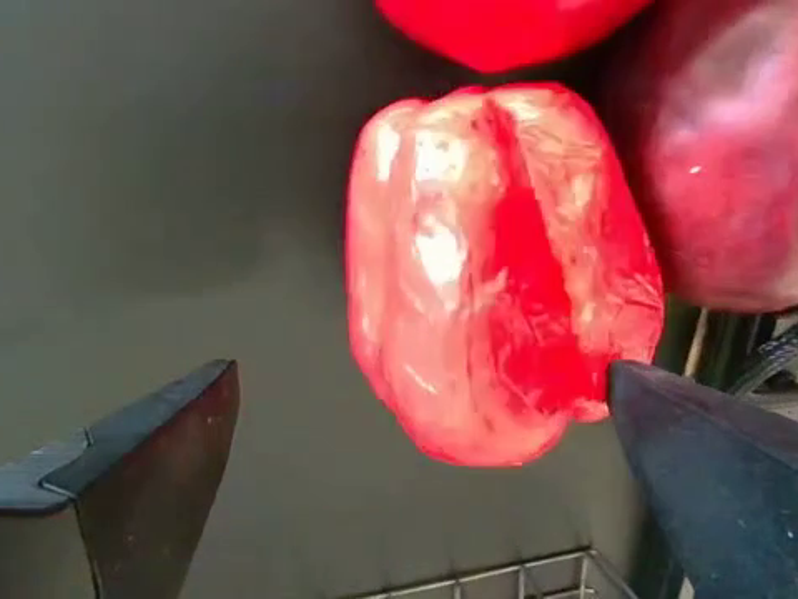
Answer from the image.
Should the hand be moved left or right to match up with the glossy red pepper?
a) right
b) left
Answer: a)
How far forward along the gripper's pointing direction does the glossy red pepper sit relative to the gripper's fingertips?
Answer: 0.012 m
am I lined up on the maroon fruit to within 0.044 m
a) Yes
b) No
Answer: b)
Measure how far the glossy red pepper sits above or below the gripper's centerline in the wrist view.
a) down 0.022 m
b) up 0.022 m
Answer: b)
